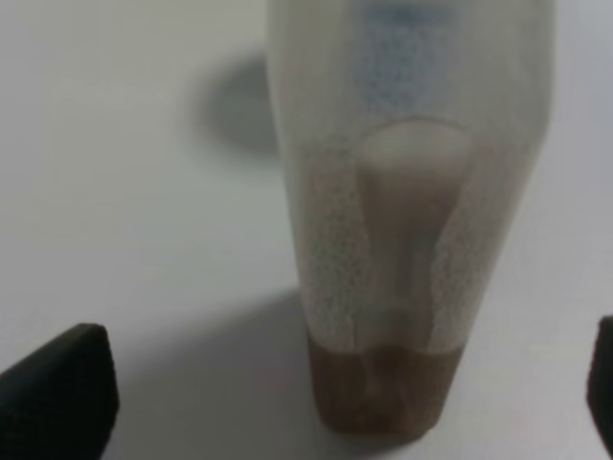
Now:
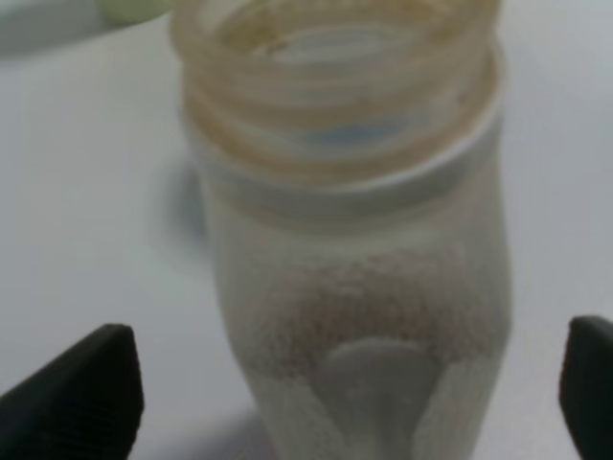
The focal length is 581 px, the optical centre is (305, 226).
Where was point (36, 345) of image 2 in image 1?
[68, 224]
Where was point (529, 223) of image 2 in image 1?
[551, 163]
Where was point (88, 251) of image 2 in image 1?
[122, 148]
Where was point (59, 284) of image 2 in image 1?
[93, 174]
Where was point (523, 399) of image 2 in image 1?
[526, 314]
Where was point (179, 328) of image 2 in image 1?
[204, 223]
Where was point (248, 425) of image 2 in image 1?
[263, 311]
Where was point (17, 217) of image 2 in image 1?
[56, 111]
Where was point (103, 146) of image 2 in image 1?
[142, 55]
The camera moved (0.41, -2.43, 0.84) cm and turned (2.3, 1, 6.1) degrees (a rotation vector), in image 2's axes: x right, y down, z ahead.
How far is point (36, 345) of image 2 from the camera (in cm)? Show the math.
Same point in image 1: (68, 224)
Lens distortion: small
Without the rotation = (68, 224) rotated by (-2.3, -1, -6.1) degrees = (58, 273)
Disparity in y = 273 - 345 = -72 px
Pixels from centre = 273 - 226 = 47 px
Depth = (focal length × move down - pixels from centre × move ahead) / disparity = (581 × (-2.43) - 47 × 0.84) / (-72) = (-1411.83 - 39.48) / (-72) = -1451.31 / (-72) = 20.2 cm
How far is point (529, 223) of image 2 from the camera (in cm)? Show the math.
Same point in image 1: (551, 163)
Lens distortion: small
Without the rotation = (551, 163) rotated by (-2.3, -1, -6.1) degrees = (531, 162)
Disparity in y = 162 - 223 = -61 px
Pixels from centre = 162 - 226 = -64 px
Depth = (focal length × move down - pixels from centre × move ahead) / disparity = (581 × (-2.43) - (-64) × 0.84) / (-61) = (-1411.83 - (-53.76)) / (-61) = -1358.07 / (-61) = 22.3 cm
